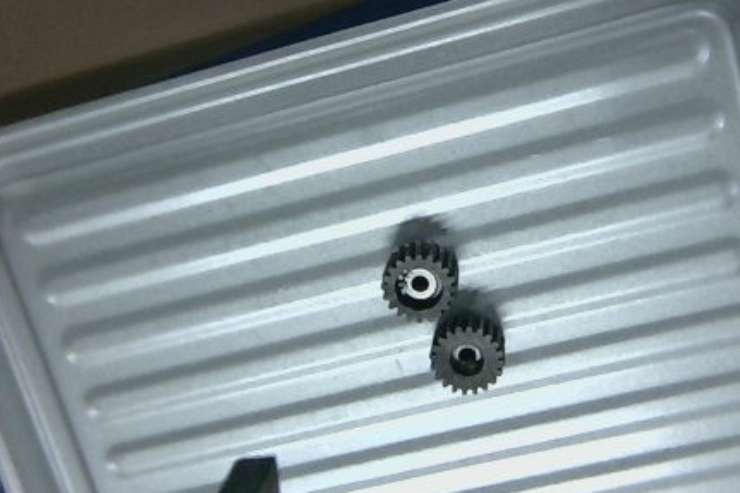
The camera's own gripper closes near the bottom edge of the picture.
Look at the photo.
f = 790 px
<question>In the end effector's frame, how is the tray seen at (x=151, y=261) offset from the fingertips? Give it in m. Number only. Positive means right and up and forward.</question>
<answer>[-0.103, 0.029, 0.078]</answer>
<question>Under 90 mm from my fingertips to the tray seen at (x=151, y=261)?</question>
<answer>Nope</answer>
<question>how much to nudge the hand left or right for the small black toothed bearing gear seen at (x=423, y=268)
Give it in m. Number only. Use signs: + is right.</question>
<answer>-0.022</answer>
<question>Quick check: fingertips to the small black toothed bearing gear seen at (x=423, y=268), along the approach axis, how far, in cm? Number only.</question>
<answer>6.3</answer>
